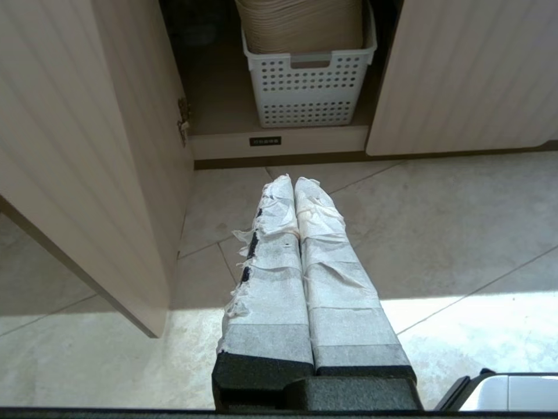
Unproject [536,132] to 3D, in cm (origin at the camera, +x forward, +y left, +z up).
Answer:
(86.0, -57.2, 17.0)

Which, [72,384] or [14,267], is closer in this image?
[72,384]

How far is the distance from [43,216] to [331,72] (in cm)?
61.5

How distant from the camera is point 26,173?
12.33 inches

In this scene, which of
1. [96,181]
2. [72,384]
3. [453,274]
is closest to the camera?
[96,181]

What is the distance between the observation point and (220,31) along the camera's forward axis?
111.2 cm

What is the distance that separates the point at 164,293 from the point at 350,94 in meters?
0.565

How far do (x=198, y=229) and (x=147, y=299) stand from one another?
0.276 metres

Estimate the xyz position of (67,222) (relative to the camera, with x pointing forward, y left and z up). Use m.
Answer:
(0.375, 0.217, -0.013)

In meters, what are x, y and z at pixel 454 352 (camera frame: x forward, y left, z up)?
(0.695, -0.321, -0.261)

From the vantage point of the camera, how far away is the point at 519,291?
756 millimetres

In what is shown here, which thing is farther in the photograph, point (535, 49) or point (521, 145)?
point (521, 145)

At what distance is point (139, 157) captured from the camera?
0.562m

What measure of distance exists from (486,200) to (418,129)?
0.233 meters

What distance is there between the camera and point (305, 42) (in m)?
0.746

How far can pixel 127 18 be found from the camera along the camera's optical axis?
0.521 metres

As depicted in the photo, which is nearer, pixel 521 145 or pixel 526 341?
pixel 526 341

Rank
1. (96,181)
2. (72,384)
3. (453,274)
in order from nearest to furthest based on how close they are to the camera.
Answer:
(96,181) < (72,384) < (453,274)

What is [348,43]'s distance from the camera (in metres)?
0.770

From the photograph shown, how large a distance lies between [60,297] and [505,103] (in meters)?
0.995

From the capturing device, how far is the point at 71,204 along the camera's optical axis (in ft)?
1.248

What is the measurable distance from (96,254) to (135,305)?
13.9 cm

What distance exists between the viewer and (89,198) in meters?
0.417
